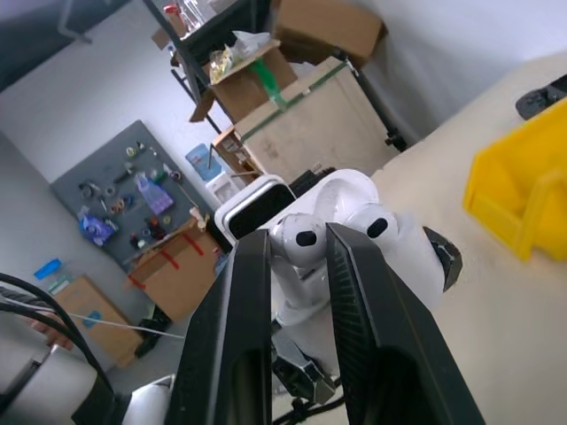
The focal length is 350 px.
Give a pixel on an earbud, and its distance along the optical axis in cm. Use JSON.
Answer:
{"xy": [300, 240], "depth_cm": 9.9}

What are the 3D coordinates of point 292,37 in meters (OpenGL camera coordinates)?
(0.043, 0.549, -1.089)

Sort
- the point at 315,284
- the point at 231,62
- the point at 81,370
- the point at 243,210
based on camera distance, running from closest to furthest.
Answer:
1. the point at 315,284
2. the point at 243,210
3. the point at 81,370
4. the point at 231,62

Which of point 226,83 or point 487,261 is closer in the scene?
point 487,261

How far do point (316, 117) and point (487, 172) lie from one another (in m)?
0.766

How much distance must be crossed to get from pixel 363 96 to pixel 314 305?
106.2 cm

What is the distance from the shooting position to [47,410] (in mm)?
241

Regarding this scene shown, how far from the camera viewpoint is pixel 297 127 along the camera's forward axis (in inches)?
41.91

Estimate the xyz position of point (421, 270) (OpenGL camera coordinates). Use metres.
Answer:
(0.048, -0.019, -0.116)

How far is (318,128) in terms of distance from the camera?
1.073 metres

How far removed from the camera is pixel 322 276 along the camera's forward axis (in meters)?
0.108

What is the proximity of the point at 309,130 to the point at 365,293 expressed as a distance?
3.421 feet

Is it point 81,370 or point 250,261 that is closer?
point 250,261

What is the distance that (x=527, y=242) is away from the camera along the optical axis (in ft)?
0.899

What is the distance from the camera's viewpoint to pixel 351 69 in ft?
3.449

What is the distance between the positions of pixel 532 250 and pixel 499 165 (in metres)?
0.095

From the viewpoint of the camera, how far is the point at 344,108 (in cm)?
107.1

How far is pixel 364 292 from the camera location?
66 mm
